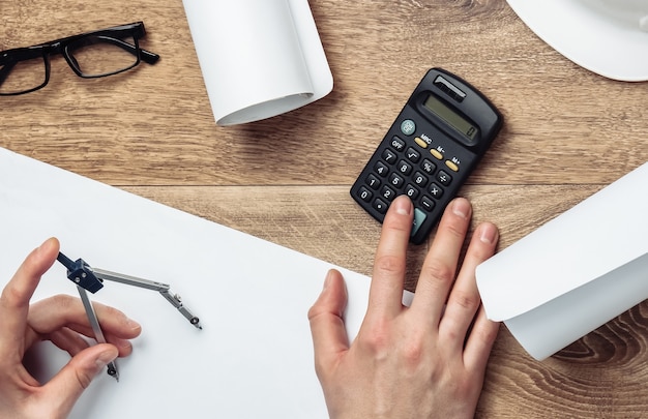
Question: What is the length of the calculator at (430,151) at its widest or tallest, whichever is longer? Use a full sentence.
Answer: Measured along its longest side, the calculator at (430,151) is about 10.3 cm.

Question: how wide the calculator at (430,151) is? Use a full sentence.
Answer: The calculator at (430,151) is approximately 5.7 cm in width.

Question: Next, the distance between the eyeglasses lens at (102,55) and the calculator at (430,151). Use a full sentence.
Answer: The distance from the eyeglasses lens at (102,55) to the calculator at (430,151) is 22.7 cm.

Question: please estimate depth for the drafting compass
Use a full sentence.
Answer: The range from the camera to the drafting compass is 65.5 cm.

